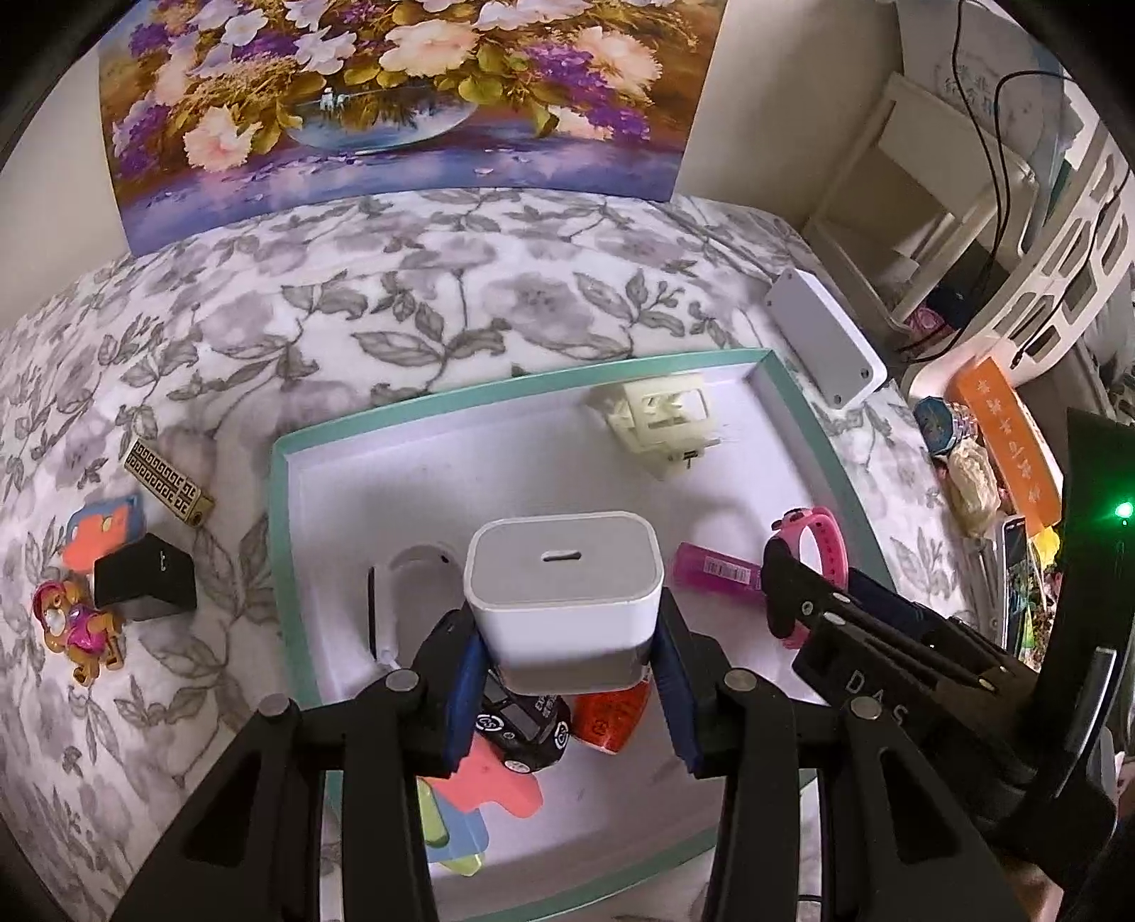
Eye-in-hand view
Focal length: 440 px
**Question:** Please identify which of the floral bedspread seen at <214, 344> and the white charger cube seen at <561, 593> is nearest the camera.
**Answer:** Pretty sure it's the white charger cube.

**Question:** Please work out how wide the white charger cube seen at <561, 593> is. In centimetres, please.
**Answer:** roughly 3.9 centimetres

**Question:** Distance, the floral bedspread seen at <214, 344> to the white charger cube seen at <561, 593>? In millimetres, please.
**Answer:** Around 288 millimetres, point to point.

